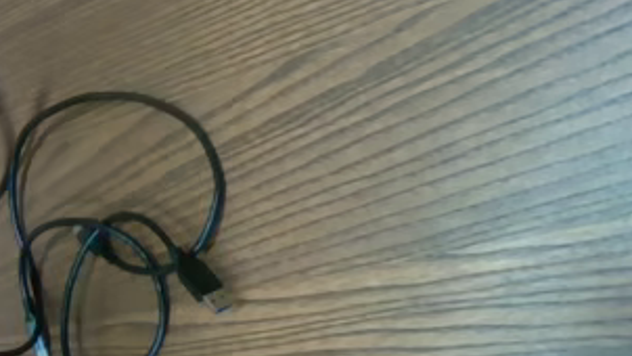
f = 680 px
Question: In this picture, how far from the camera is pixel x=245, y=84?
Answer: about 15.5 inches

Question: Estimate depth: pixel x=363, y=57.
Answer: about 14.1 inches

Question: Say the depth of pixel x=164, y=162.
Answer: about 16.6 inches

